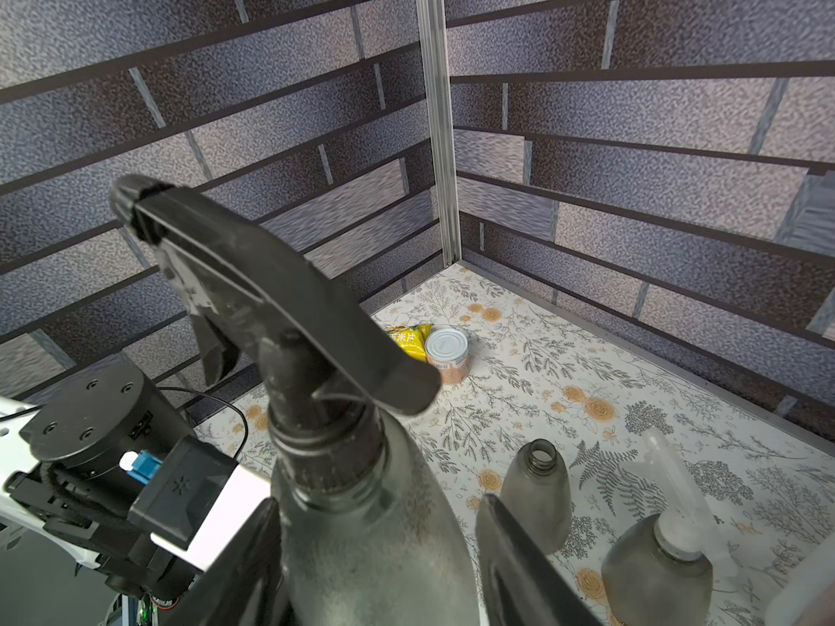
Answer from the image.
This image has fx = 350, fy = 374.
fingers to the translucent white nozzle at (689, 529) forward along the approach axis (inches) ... 4
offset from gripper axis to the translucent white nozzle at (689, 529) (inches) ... right 9 and down 7
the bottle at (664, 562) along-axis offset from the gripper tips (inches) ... 4
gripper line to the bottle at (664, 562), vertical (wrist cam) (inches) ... down 8
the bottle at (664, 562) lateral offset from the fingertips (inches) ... right 9
